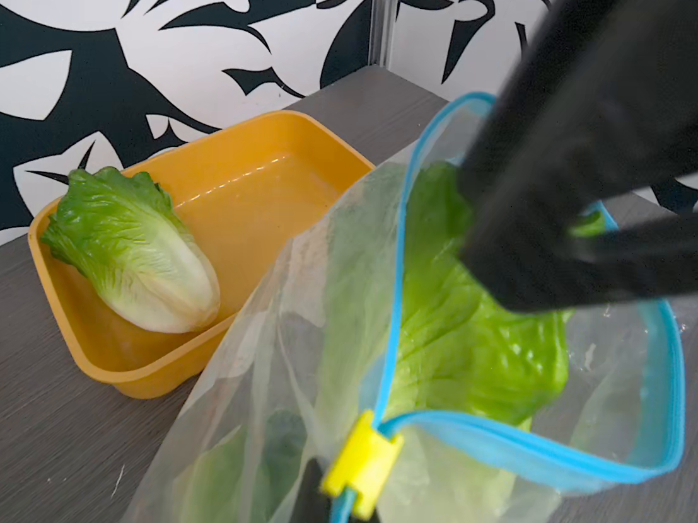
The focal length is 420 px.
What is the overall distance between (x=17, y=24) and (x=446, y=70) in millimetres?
638

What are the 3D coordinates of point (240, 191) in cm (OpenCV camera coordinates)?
(-14.5, -8.8, 55.1)

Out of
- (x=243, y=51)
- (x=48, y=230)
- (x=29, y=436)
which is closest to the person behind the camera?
(x=29, y=436)

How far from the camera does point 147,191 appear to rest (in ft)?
1.33

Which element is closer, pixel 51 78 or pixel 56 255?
pixel 56 255

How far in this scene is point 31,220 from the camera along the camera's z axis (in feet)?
1.66

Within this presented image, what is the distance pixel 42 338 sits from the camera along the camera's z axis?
0.41m

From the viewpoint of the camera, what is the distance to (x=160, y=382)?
351 millimetres

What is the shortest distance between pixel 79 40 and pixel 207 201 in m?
0.22

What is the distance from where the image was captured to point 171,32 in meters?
0.53

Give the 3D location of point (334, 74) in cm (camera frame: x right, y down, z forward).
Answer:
(-2.9, -33.8, 79.9)

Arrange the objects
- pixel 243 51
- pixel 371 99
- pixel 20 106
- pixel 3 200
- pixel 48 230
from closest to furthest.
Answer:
1. pixel 48 230
2. pixel 20 106
3. pixel 3 200
4. pixel 243 51
5. pixel 371 99

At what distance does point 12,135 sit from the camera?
1.481 ft

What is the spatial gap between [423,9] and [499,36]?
149mm

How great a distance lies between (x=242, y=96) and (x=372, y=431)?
67.4cm

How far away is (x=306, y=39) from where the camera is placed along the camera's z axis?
27.85 inches

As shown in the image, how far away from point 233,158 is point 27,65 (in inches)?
9.40

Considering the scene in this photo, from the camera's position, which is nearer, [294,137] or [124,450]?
[124,450]

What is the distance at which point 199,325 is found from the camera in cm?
39.0

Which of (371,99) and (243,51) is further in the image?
(371,99)

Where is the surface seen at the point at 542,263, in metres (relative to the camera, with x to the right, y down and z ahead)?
(0.029, 0.000, 0.065)

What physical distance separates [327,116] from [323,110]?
0.02 meters

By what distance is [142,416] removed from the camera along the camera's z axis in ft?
1.23
